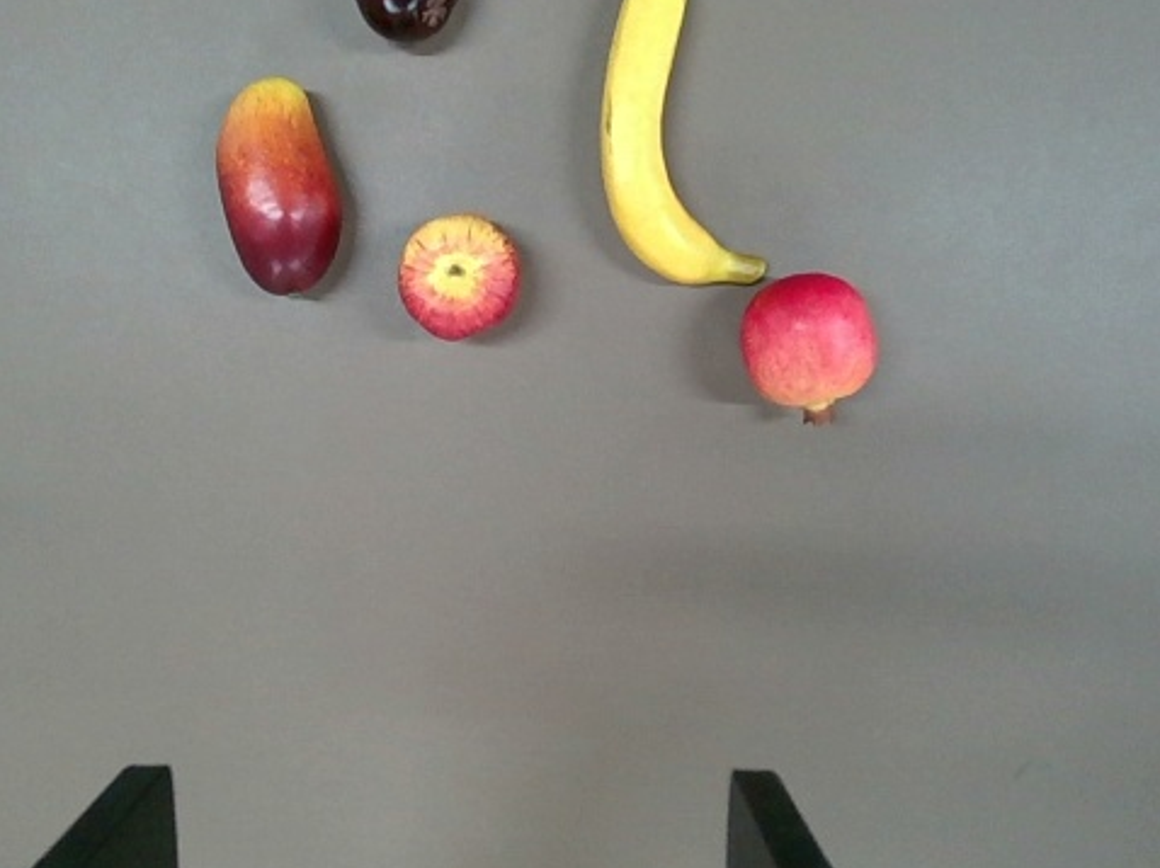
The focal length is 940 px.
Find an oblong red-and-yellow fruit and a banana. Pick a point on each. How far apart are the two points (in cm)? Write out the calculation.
Oblong red-and-yellow fruit: at (277, 185), depth: about 52.6 cm
Banana: at (656, 224), depth: about 54.0 cm
Gap in the image plane: about 21.5 cm
Depth gap = 54.0 - 52.6 = 1.4 cm
Total distance = sqrt(gap in the image plane^2 + depth gap^2) = sqrt(21.5^2 + 1.4^2) = 21.5 cm
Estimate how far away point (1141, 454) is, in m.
0.589
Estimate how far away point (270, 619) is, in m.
0.633
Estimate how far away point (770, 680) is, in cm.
62.7
